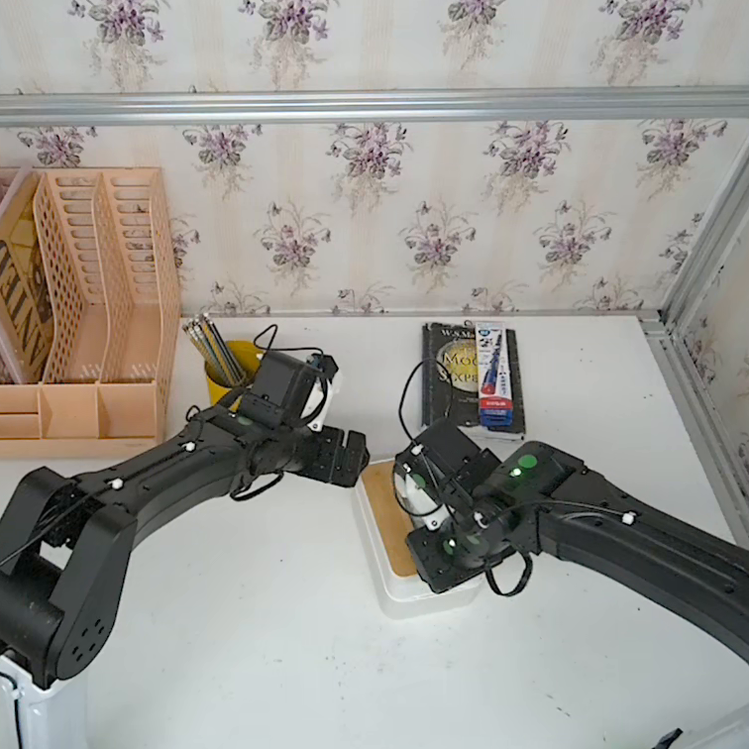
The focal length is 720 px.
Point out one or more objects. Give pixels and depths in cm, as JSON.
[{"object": "white blue pencil box", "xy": [494, 348], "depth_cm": 114.3}, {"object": "brown lettered magazine", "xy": [12, 254], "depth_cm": 95.4}, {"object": "pencils in yellow bucket", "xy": [211, 347], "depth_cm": 98.8}, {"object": "black paperback book", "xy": [451, 382], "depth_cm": 112.2}, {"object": "beige plastic desk organizer", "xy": [80, 266], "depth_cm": 117.0}]
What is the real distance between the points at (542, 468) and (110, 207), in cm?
76.6
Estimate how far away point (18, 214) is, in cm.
97.6
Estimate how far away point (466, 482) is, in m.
0.641
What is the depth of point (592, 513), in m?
0.535
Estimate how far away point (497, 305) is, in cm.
126.2
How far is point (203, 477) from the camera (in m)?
0.630
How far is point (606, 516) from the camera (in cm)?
53.4
